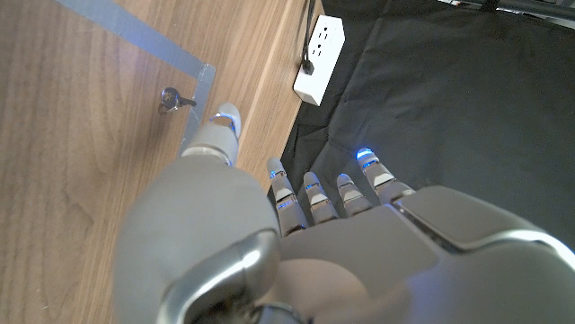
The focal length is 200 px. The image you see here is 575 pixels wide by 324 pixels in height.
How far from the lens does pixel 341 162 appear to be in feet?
1.675

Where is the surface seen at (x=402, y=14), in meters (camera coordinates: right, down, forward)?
(0.277, -0.349, 0.481)

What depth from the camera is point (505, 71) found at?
1.357 ft

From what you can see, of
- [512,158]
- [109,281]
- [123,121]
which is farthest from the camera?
[512,158]

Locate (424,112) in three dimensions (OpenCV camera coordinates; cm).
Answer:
(31.3, -12.5, 45.8)

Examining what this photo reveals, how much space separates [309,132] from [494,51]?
420 mm

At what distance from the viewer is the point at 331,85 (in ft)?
1.735

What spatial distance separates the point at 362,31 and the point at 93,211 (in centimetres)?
61.2

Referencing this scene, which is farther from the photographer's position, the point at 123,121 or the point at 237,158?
the point at 237,158

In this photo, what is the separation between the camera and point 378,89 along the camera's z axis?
1.614ft

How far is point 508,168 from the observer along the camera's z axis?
1.320 ft

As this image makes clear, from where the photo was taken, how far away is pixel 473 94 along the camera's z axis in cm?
43.0

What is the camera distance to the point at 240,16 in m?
0.239

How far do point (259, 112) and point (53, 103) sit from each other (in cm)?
24.3

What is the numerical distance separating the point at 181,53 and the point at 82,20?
73mm

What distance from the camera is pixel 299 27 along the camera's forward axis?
353 millimetres

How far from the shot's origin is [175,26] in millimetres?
183

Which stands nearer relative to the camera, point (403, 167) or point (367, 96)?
point (403, 167)

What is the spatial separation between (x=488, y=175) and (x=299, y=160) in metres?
0.408

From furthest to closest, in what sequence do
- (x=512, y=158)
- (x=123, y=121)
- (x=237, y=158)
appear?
1. (x=512, y=158)
2. (x=237, y=158)
3. (x=123, y=121)

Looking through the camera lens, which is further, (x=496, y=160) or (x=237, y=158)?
(x=496, y=160)

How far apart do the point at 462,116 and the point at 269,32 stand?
43.6 centimetres

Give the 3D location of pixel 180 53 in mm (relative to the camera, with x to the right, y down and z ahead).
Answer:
(-107, -107, 196)
